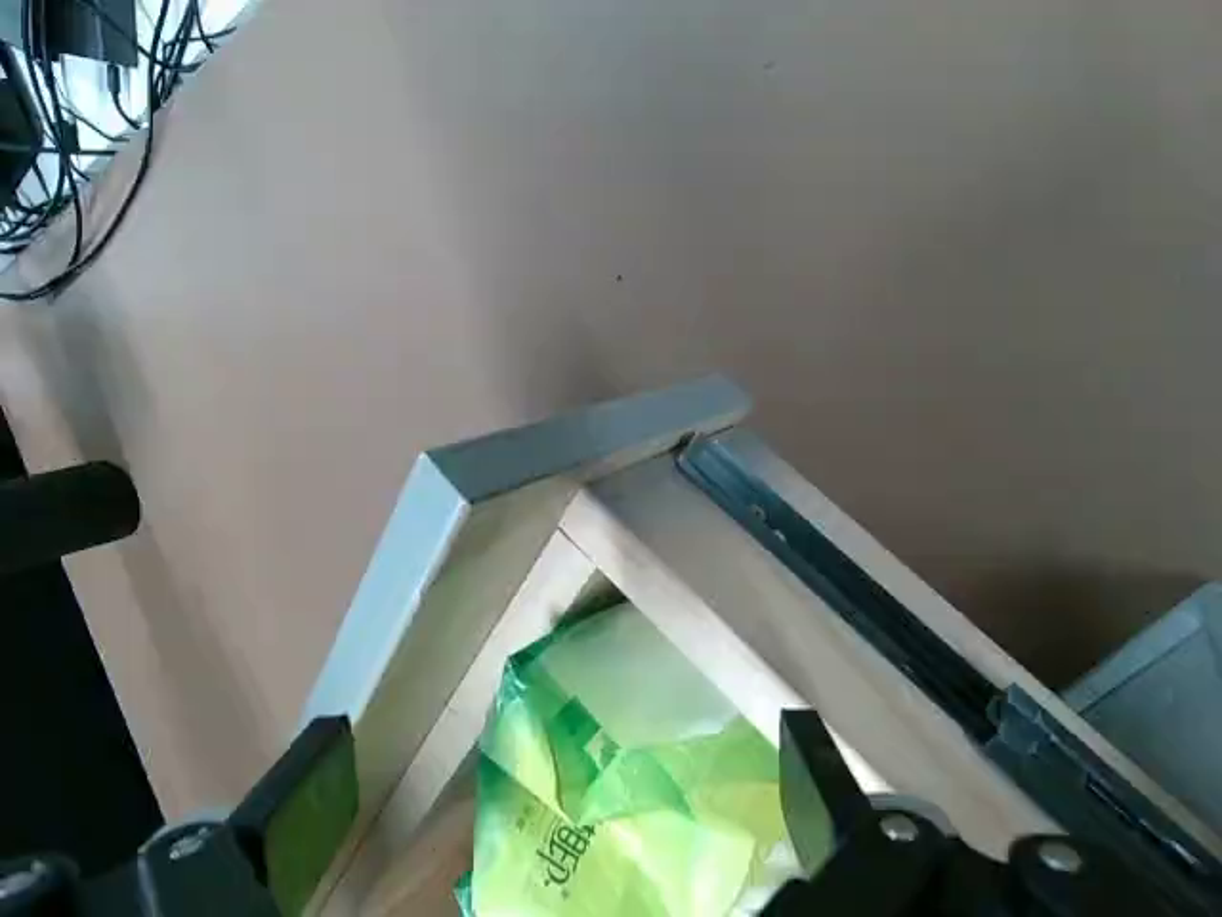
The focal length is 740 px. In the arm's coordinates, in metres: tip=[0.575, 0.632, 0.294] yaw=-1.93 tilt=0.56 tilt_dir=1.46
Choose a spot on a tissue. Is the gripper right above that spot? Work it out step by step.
Tissue: at (613, 763)
Going straight down, the gripper lands at: (673, 631)
Error right in the picture ≈ -0.004 m
Error up in the picture ≈ -0.025 m
Picture right, in the arm's axes = (cos(yaw), sin(yaw)) = (cos(-1.93), sin(-1.93)) = (-0.352, -0.936)
Picture up, in the arm's axes = (-sin(yaw), cos(yaw)) = (0.936, -0.352)
Move = error right × picture right + error up × picture up = -0.004 × (-0.352, -0.936) + (-0.025) × (0.936, -0.352) = (-0.022, 0.013) m
New position = tip + move = (0.575, 0.632) + (-0.022, 0.013) = (0.553, 0.645) m
Distance to move = √((-0.022)² + 0.013²) = 0.026 m
Lined up (within 0.02 m)? 0.026 ≥ 0.02, so no
